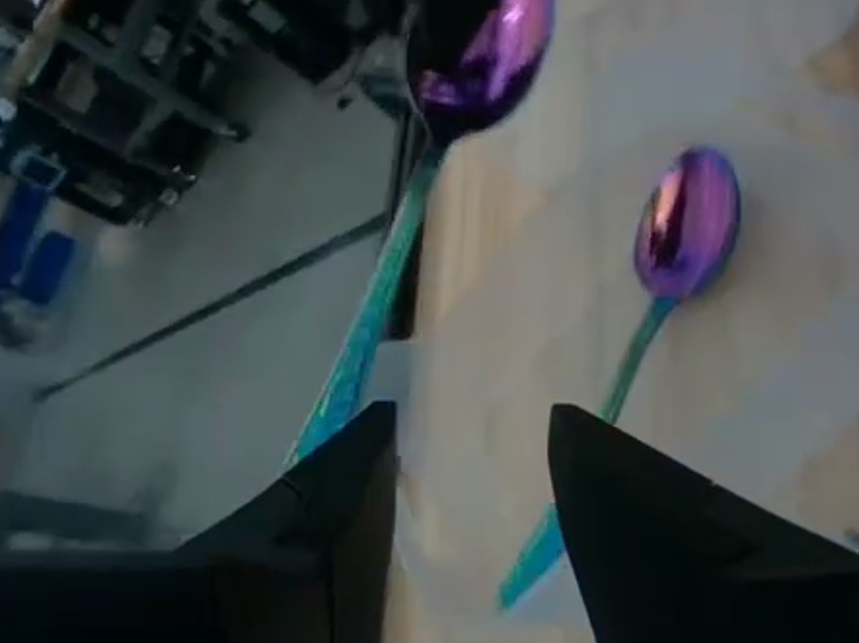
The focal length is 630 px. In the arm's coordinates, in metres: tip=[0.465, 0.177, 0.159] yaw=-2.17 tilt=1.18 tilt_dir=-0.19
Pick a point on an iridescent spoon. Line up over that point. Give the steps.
Iridescent spoon: at (688, 225)
Going straight down, the gripper lands at: (807, 609)
Error right in the picture ≈ 0.015 m (measured in the arm's xy plane; from this camera angle, the point appears left of the landing spot)
Error up in the picture ≈ 0.137 m
Picture right, in the arm's axes = (cos(yaw), sin(yaw)) = (cos(-2.17), sin(-2.17)) = (-0.564, -0.826)
Picture up, in the arm's axes = (-sin(yaw), cos(yaw)) = (0.826, -0.564)
Move = error right · picture right + error up · picture up = 0.015 · (-0.564, -0.826) + 0.137 · (0.826, -0.564) = (0.105, -0.090) m
New position = tip + move = (0.465, 0.177) + (0.105, -0.090) = (0.570, 0.087) m
Distance to move = √(0.105² + (-0.090)²) = 0.138 m
Lined up already (within 0.02 m)? 0.138 ≥ 0.02, so no
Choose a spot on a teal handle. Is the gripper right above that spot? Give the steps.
Teal handle: at (542, 554)
Going straight down, the gripper lands at: (807, 609)
Error right in the picture ≈ -0.069 m
Error up in the picture ≈ 0.023 m
Picture right, in the arm's axes = (cos(yaw), sin(yaw)) = (cos(-2.17), sin(-2.17)) = (-0.564, -0.826)
Picture up, in the arm's axes = (-sin(yaw), cos(yaw)) = (0.826, -0.564)
Move = error right · picture right + error up · picture up = -0.069 · (-0.564, -0.826) + 0.023 · (0.826, -0.564) = (0.058, 0.044) m
New position = tip + move = (0.465, 0.177) + (0.058, 0.044) = (0.523, 0.221) m
Distance to move = √(0.058² + 0.044²) = 0.073 m
Lined up (within 0.02 m)? 0.073 ≥ 0.02, so no
